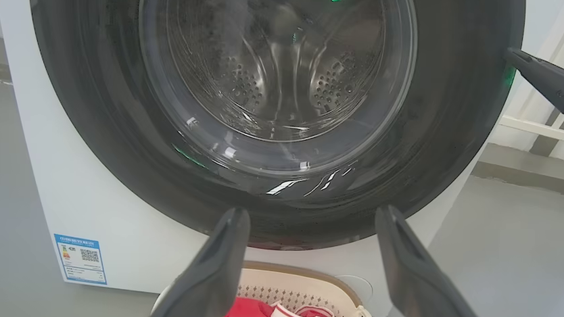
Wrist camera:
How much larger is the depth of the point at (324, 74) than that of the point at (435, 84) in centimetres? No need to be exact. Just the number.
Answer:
7
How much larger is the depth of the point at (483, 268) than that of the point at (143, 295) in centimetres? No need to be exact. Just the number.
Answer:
23
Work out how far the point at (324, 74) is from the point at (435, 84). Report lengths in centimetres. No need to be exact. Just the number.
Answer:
14
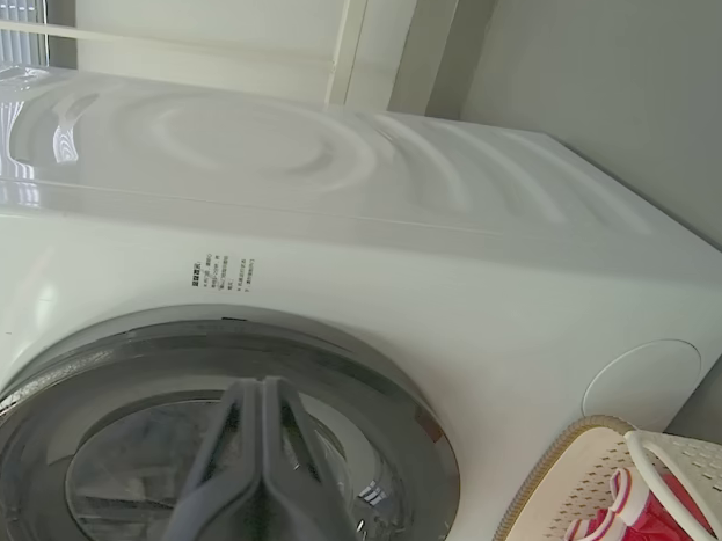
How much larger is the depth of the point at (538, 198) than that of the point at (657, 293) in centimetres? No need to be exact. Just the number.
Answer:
12
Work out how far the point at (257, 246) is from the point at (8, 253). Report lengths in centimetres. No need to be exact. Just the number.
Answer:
19
